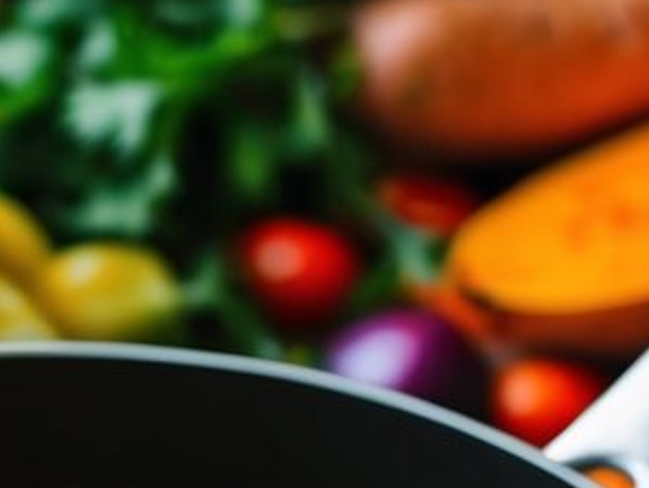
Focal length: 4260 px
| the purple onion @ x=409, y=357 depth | 105.0 cm |
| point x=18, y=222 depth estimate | 108.9 cm |
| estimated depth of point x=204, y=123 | 111.2 cm |
